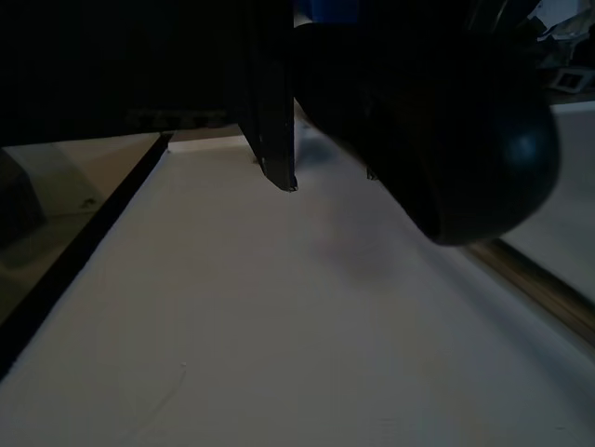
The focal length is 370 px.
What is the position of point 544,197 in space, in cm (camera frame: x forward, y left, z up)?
(10.9, -7.5, 1.0)

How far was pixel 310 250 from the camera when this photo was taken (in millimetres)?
300

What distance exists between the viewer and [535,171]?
11.3cm

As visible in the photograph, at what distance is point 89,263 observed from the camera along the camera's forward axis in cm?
30.4

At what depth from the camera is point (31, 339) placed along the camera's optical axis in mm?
238

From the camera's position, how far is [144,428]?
0.597 ft

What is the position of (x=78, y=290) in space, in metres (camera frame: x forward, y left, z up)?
(0.274, 0.163, -0.045)

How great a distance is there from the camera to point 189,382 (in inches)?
7.99

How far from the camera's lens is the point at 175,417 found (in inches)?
7.31

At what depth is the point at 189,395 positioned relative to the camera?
19.6 cm

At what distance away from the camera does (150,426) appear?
7.19 inches
